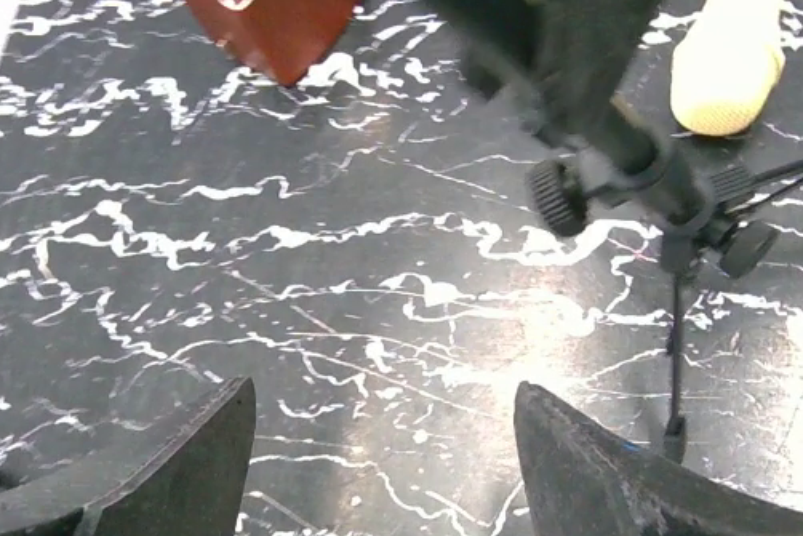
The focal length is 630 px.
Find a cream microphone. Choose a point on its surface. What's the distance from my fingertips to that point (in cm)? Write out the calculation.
Where the fingertips would meet: pixel (383, 395), depth ~ 14.9 cm
Cream microphone: pixel (728, 61), depth ~ 29.2 cm
Forward = object depth - fingertip depth = 29.2 - 14.9 = 14.3 cm
Right of the fingertips ~ 16.1 cm
Down from the fingertips ~ -13.9 cm
Total distance = sqrt(forward**2 + right**2 + down**2) = sqrt(14.3**2 + 16.1**2 + (-13.9)**2) = 25.6 cm
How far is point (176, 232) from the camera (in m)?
0.435
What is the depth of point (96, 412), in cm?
41.1
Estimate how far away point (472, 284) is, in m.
0.350
